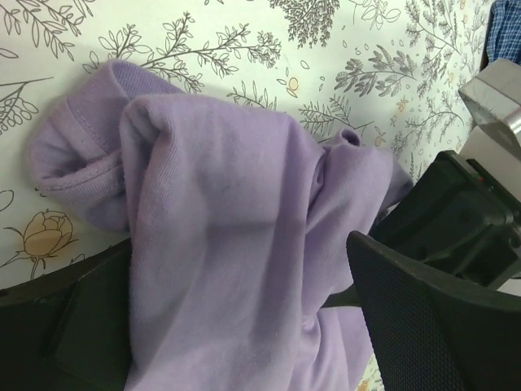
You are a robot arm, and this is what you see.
To line the gripper up with the lavender cloth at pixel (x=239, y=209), it needs to move 0.5cm to the left.
Seen from the camera, the lavender cloth lies at a depth of 14.8cm.
